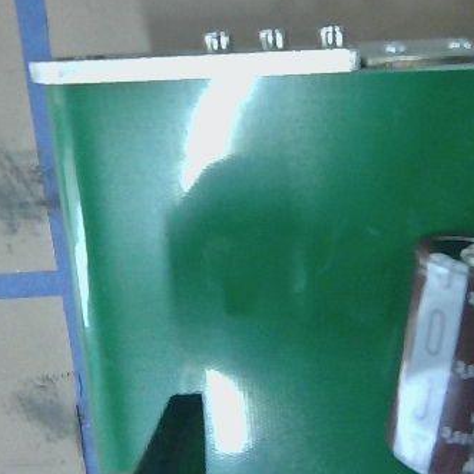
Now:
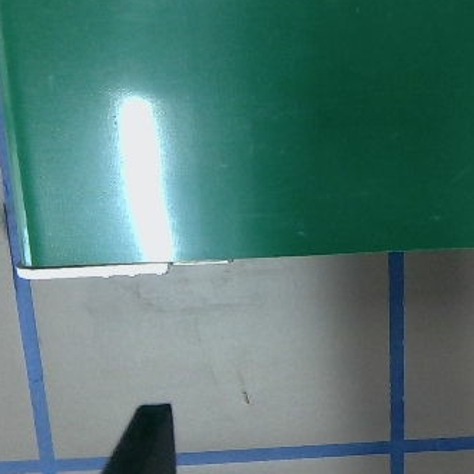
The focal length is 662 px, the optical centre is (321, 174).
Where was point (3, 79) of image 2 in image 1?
[81, 273]
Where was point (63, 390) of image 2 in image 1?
out of view
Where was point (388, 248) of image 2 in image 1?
out of view
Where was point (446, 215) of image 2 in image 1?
out of view
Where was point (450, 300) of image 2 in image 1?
out of view
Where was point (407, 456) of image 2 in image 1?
out of view
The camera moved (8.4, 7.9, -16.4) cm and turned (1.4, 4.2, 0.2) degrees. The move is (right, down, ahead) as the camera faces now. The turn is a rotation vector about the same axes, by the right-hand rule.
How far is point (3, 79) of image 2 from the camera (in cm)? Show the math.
Match in image 1: (81, 273)
Lens distortion: small
With the camera's turn undone = (81, 273) rotated by (-1.4, -4.2, -0.2) degrees = (24, 294)
Parallax in y = 294 − 79 = 215 px
Pixels from centre = 294 − 174 = 120 px
Depth = (focal length × move down − pixels from centre × move ahead) / parallax = (662 × 7.9 − 120 × (-16.4)) / 215 = (5229.8 − (-1968)) / 215 = 7197.8 / 215 = 33.5 cm
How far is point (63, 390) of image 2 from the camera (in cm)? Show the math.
Match in image 1: out of view, so can't triangulate
Estimated depth ≈ 44.3 cm
